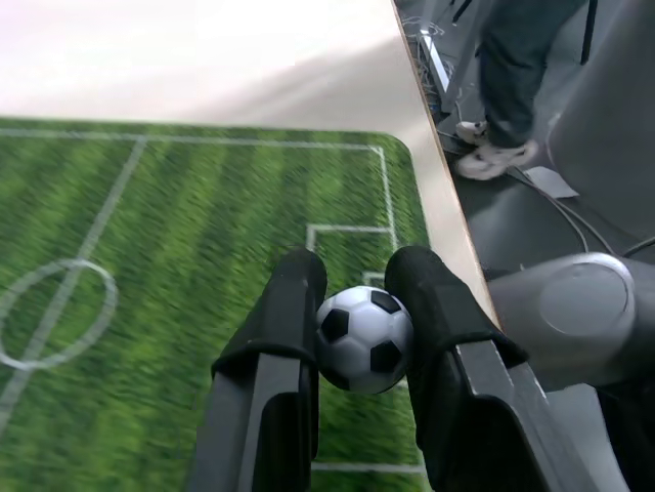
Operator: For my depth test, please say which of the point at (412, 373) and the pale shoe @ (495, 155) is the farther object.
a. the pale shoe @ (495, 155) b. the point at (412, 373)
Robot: a.
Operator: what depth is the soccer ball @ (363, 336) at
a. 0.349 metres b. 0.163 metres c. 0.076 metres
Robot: c.
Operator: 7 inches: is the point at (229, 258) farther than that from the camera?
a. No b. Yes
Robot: a.
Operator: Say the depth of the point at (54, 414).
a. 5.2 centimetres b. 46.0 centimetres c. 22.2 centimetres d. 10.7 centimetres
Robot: d.
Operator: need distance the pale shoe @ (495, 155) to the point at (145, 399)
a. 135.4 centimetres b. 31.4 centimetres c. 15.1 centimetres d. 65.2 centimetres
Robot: a.
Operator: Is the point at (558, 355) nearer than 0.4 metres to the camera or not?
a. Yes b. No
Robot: a.
